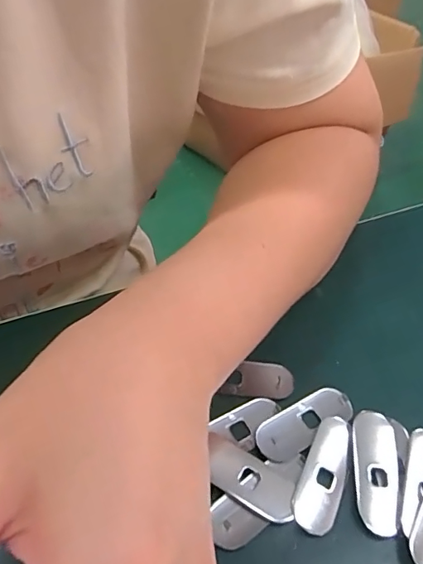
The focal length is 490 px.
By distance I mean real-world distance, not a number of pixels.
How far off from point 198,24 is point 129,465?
7.11 inches

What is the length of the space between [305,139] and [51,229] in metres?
0.14

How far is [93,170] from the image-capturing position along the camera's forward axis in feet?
0.74

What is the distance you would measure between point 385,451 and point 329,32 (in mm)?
196

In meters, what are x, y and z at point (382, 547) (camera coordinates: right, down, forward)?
(0.067, 0.104, 0.192)

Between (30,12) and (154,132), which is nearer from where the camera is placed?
(30,12)

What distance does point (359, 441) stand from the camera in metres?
0.22

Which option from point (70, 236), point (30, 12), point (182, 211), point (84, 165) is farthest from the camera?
point (182, 211)

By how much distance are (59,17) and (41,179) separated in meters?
0.07

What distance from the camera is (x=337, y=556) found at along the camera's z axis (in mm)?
189

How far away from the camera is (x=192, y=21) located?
0.21 metres

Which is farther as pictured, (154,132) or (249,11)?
(154,132)

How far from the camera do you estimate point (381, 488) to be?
20.3cm

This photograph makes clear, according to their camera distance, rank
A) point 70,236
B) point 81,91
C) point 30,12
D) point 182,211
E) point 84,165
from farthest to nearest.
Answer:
point 182,211 > point 70,236 > point 84,165 > point 81,91 > point 30,12

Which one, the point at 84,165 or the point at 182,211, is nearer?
the point at 84,165

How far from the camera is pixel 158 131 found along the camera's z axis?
0.27 metres

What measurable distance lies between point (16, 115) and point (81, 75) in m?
0.03

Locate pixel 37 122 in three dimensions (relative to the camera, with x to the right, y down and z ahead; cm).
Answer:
(-7.1, -6.5, 20.0)

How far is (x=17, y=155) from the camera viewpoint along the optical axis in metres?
0.20

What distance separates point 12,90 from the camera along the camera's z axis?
7.39 inches

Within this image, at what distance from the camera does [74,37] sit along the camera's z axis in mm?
186

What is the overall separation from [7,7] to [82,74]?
34 mm

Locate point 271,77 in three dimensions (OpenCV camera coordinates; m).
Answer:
(0.030, -0.102, 0.241)
